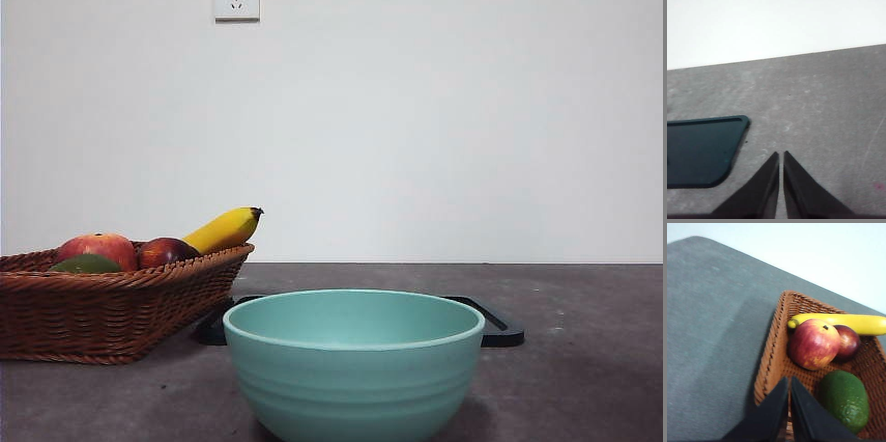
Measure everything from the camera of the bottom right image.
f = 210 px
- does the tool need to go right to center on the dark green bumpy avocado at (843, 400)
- Yes
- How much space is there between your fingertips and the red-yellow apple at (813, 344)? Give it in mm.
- About 156 mm
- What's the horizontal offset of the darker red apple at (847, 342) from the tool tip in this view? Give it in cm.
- 9.1 cm to the right
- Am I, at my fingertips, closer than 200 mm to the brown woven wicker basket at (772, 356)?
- Yes
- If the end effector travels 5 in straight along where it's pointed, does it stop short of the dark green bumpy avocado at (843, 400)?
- No
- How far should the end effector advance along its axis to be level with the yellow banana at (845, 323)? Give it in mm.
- About 247 mm
